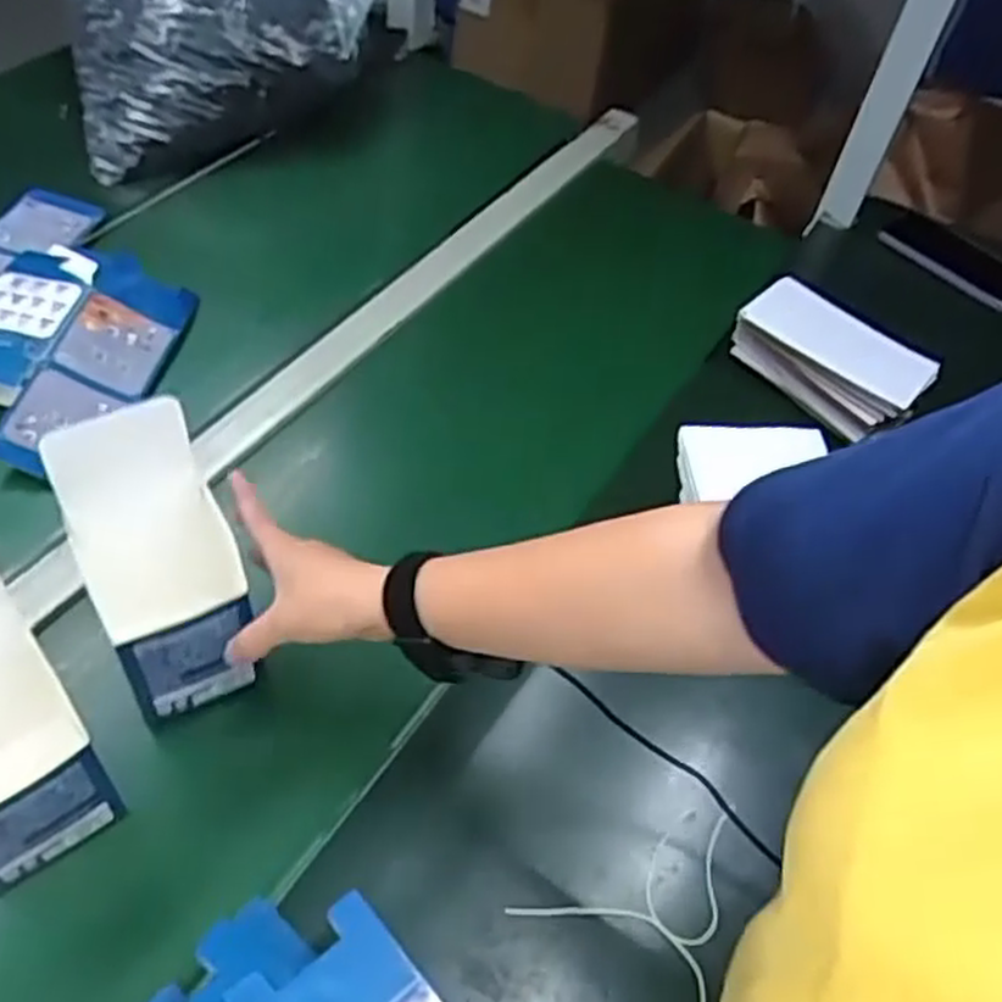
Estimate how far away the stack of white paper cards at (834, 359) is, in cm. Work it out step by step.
Edges: (739, 310), (909, 409)
Physical span ≈ 17.5 cm
Apparent span = √((909 - 739)² + (409 - 310)²) = 197 px
Focal length ≈ 960 px
Distance = focal length × physical span / apparent span = 960 × 17.5 / 197 = 85.3 cm
